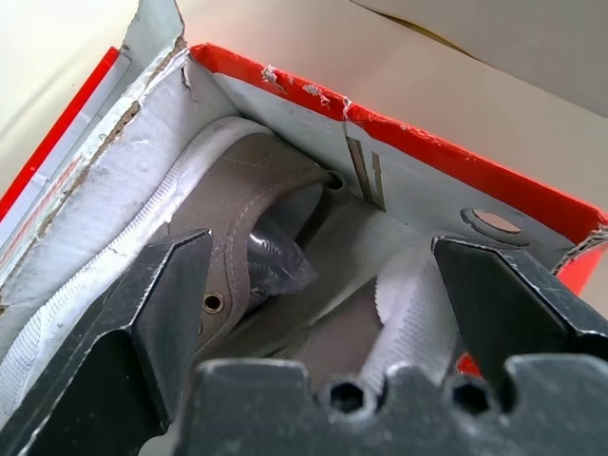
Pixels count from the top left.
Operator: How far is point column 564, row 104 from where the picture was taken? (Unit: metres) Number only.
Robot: 0.172
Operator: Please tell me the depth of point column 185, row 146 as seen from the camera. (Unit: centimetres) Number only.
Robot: 15.8
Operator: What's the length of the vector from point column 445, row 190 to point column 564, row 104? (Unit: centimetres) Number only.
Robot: 10.8
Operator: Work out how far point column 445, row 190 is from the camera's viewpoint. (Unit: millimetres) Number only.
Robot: 113
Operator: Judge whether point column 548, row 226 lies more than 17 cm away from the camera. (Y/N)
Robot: N.
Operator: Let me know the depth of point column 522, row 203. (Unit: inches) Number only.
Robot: 3.8
